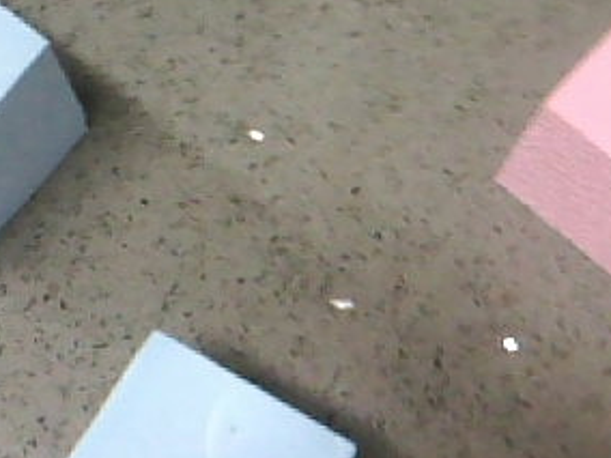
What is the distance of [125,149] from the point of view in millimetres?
332

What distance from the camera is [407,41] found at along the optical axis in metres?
0.34

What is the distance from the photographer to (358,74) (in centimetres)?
34.2

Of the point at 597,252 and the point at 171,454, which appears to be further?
the point at 597,252

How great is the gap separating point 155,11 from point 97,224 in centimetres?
7.2

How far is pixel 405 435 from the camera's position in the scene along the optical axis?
31.0 cm

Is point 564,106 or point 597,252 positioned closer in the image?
point 564,106

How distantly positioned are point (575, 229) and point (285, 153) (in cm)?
9.1

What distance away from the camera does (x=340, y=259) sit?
32.5cm

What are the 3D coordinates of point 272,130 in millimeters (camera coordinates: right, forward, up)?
(-10, 336, 31)

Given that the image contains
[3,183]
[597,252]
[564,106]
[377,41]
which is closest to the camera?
[564,106]

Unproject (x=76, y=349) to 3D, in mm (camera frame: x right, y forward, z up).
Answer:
(-69, 314, -36)

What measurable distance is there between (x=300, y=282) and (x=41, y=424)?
0.09 meters

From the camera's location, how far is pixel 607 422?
0.31 m

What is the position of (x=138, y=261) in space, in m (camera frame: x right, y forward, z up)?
(-0.051, 0.322, -0.010)

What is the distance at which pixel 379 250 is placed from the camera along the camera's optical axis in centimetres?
32.6

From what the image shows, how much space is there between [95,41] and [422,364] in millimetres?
144

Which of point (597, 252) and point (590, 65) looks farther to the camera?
point (597, 252)

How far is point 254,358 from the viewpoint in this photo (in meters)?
0.32

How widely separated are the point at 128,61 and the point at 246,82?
38mm

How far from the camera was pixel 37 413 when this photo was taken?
1.012 ft

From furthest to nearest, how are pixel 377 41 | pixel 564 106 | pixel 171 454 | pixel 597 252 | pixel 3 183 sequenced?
pixel 377 41, pixel 597 252, pixel 3 183, pixel 564 106, pixel 171 454

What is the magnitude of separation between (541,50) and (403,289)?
0.09 meters
